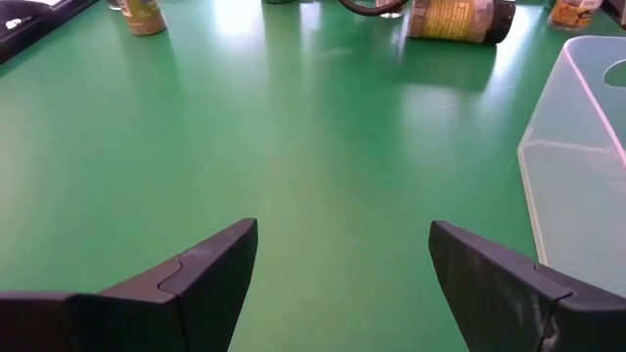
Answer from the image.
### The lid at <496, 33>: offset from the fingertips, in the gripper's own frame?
right: 18.2 centimeters, up: 8.7 centimeters and forward: 27.4 centimeters

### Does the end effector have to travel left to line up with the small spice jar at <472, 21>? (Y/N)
N

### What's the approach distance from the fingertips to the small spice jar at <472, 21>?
27.6 centimeters

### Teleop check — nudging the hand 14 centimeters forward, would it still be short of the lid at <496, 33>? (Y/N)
Y

